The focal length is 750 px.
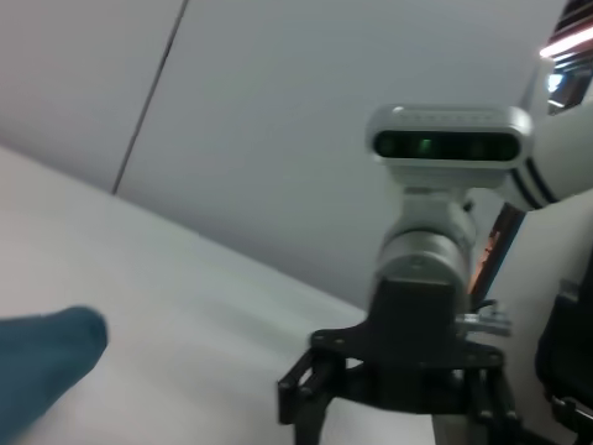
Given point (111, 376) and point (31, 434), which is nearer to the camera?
point (31, 434)

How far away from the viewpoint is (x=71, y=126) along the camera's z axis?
0.892m

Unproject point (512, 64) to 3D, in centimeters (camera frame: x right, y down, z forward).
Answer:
(23.5, -17.3, 83.1)

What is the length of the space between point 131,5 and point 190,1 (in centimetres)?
7.0

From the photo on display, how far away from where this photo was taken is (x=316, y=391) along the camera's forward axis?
39.5cm

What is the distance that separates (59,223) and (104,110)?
22.9cm

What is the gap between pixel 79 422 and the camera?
0.392 m

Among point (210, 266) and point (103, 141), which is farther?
point (103, 141)

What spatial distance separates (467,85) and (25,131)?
521mm

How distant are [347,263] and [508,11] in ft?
1.085

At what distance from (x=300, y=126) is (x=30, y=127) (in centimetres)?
32.7

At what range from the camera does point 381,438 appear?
21.22 inches

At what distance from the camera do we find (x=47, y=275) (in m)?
0.564

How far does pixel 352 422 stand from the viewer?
21.43 inches

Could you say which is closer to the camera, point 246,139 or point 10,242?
point 10,242

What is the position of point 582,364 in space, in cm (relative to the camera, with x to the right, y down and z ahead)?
(75.0, 37.1, 203.5)

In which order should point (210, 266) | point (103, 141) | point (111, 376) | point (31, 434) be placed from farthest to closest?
point (103, 141)
point (210, 266)
point (111, 376)
point (31, 434)

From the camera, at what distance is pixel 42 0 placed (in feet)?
2.845

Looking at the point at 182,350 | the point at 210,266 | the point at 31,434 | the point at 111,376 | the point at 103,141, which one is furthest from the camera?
the point at 103,141

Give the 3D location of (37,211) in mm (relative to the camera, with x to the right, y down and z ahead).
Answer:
(-244, -10, 704)

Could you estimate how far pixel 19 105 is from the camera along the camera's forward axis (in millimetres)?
893

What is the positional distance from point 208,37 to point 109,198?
0.713 feet

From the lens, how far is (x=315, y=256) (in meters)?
0.891
